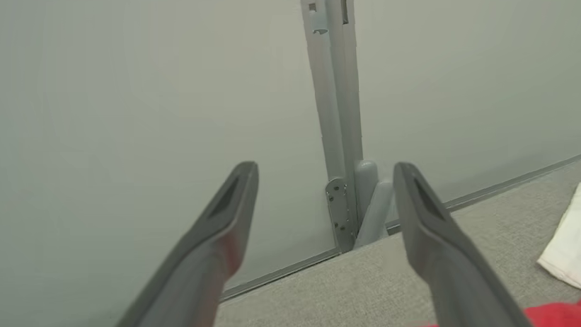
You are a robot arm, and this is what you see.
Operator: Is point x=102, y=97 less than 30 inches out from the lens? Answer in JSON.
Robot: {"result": true}
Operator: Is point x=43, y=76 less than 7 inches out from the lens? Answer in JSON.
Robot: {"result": false}
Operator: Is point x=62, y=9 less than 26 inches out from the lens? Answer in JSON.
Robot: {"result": true}
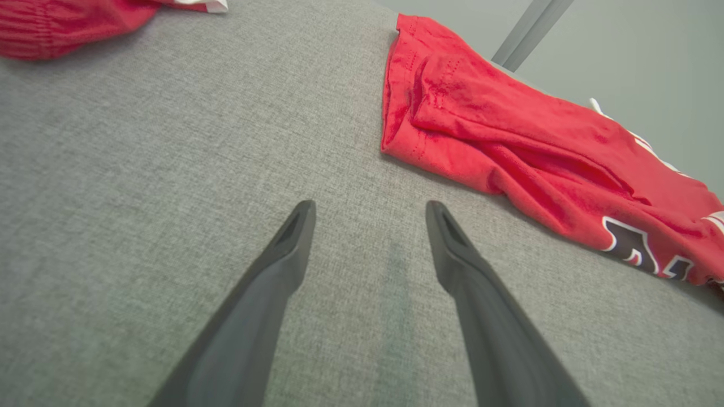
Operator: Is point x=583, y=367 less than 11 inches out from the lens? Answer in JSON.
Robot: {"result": true}
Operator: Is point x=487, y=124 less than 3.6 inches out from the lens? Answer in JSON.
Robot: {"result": false}
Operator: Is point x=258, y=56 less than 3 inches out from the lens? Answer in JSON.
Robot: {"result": false}
